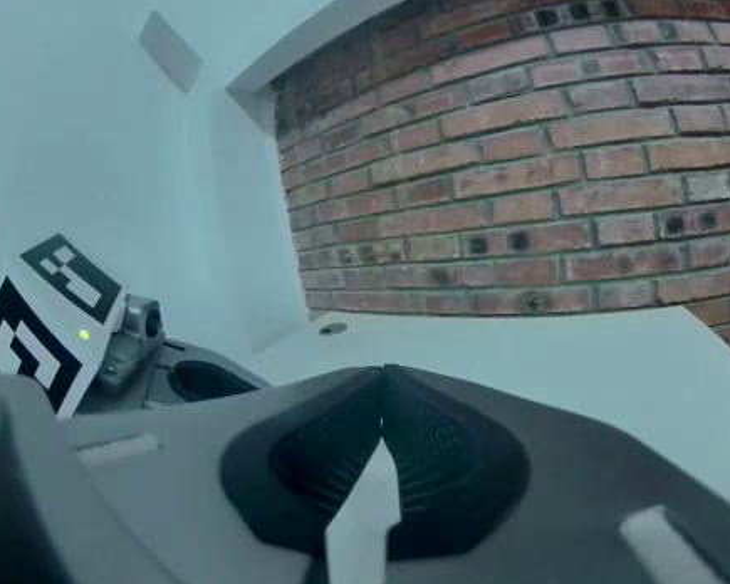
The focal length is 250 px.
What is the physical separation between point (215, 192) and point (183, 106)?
0.335m

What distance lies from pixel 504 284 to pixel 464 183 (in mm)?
210

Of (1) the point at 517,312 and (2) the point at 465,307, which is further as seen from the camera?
(2) the point at 465,307

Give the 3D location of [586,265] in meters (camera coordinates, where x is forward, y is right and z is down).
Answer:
(0.351, 0.387, -0.033)

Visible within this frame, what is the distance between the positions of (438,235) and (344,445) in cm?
46.3

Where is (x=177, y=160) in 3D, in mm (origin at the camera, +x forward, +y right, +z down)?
(574, -544, -350)

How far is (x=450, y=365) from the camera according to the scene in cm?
37.9

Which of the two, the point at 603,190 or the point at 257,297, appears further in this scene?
the point at 257,297

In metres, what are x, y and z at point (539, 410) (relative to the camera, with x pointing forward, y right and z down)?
(0.068, 0.054, 0.039)

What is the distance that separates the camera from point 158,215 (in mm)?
564

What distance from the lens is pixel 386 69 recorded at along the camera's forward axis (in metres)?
0.427

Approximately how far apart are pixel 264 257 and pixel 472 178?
1.853 feet

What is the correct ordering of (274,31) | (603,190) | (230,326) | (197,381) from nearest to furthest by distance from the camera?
(197,381) → (603,190) → (274,31) → (230,326)

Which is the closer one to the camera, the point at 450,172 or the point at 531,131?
the point at 531,131

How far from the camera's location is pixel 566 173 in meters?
0.324

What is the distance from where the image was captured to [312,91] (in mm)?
544

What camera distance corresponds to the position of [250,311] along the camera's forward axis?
0.663 m

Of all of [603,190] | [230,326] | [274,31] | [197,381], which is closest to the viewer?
[197,381]

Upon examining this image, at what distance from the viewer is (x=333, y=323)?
64.9cm

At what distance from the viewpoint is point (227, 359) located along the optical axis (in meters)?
0.198

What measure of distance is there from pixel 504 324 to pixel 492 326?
23mm

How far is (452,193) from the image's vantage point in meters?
0.448

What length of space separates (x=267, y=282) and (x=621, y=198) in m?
0.823
